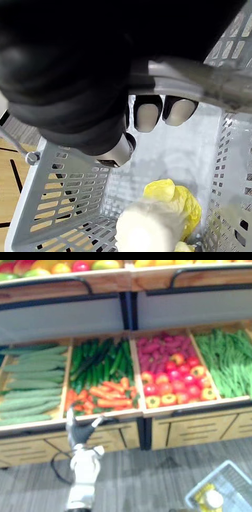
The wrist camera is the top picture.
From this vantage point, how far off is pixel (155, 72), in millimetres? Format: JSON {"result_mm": 67}
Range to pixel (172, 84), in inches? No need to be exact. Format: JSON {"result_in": 3}
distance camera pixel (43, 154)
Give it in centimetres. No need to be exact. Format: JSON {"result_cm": 20}
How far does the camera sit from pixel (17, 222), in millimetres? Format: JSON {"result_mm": 180}
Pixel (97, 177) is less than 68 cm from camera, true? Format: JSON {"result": true}
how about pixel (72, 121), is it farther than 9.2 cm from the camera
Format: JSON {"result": false}
